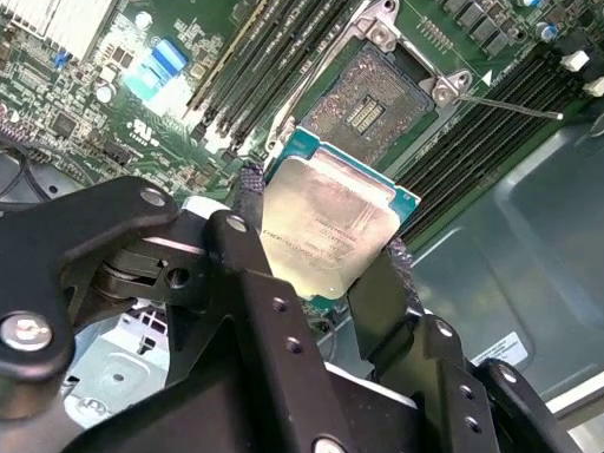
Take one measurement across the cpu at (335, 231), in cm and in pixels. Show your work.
Real size: about 4.2 cm
Edge pixels: (265, 188), (375, 256)
Size in the image = sqrt((375 - 265)^2 + (256 - 188)^2) = 129 px
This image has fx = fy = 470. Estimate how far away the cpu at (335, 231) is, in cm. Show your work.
Distance from the camera = focal length * real size / size in the image = 470 * 4.2 / 129 = 15.3 cm
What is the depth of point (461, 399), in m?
0.091
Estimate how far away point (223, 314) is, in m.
0.090
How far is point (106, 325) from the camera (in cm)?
26.1
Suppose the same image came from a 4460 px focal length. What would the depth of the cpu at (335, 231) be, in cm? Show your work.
Distance from the camera = focal length * real size / size in the image = 4460 * 4.2 / 129 = 145.2 cm
